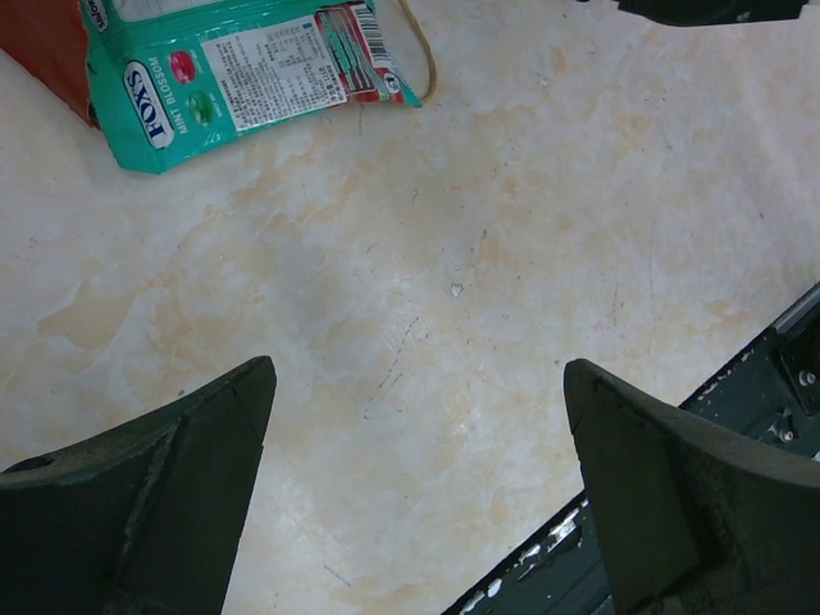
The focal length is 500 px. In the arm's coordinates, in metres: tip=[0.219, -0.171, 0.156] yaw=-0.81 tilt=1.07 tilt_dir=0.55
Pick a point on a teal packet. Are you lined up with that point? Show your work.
Teal packet: pixel (188, 76)
Spot straight below the gripper: (332, 380)
Error right in the image ≈ -0.082 m
Error up in the image ≈ 0.147 m
Image right, in the arm's axes = (cos(yaw), sin(yaw)) = (cos(-0.81), sin(-0.81)) = (0.689, -0.724)
Image up, in the arm's axes = (-sin(yaw), cos(yaw)) = (0.724, 0.689)
Move = error right * image right + error up * image up = -0.082 * (0.689, -0.724) + 0.147 * (0.724, 0.689) = (0.050, 0.161) m
Goal = tip + move = (0.219, -0.171) + (0.050, 0.161) = (0.269, -0.010) m
Length of the move = sqrt(0.050^2 + 0.161^2) = 0.169 m
Lined up (within 0.02 m)? 0.169 >= 0.02, so no
